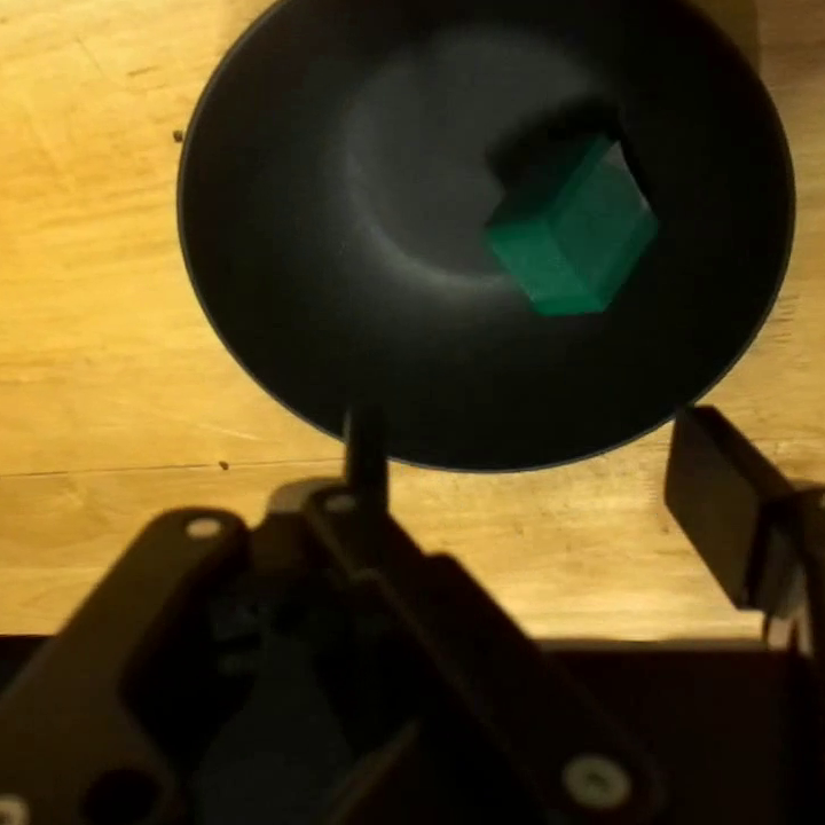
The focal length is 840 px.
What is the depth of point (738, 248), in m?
0.246
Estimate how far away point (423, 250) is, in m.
0.306
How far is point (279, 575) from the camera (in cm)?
11.5
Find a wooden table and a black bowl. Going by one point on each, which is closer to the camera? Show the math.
Wooden table: pixel (566, 550), depth ≈ 39.9 cm
Black bowl: pixel (291, 288), depth ≈ 29.7 cm
Compare the depths: 29.7 < 39.9
Closer: black bowl
